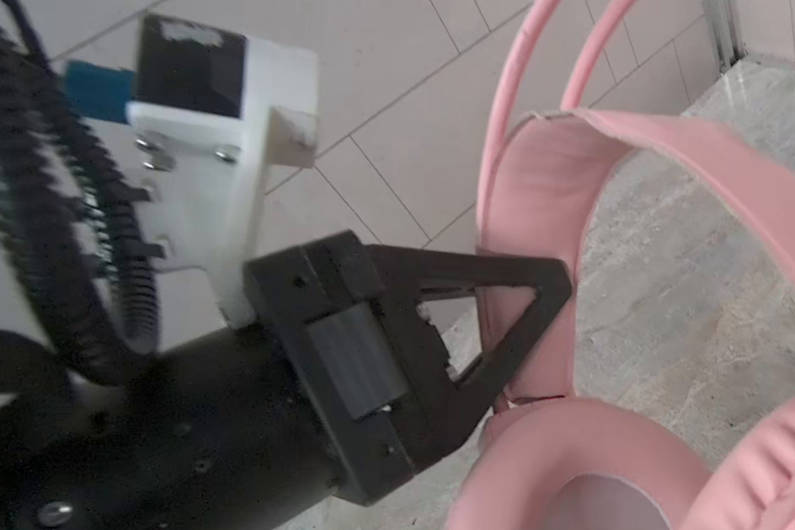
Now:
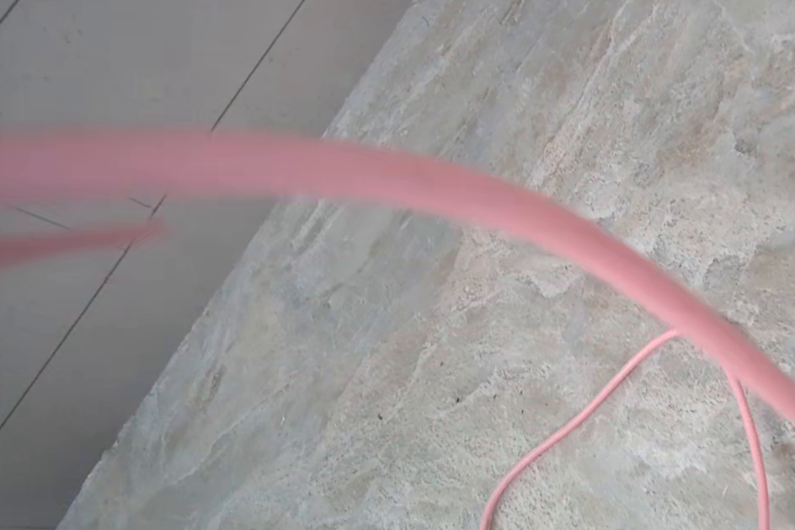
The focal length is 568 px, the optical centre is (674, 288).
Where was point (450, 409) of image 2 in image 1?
[726, 430]
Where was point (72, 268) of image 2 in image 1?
hidden
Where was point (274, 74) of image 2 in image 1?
hidden
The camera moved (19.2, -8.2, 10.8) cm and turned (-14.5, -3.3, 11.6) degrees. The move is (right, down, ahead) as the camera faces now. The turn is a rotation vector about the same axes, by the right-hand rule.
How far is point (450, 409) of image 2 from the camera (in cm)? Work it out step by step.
In image 1: (726, 430)
Lens distortion: small, but non-square pixels can throw off triangulation
Depth by eye ~ 31.2 cm
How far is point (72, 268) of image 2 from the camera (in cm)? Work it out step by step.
In image 1: hidden, so can't triangulate
Depth by eye ~ 44.0 cm
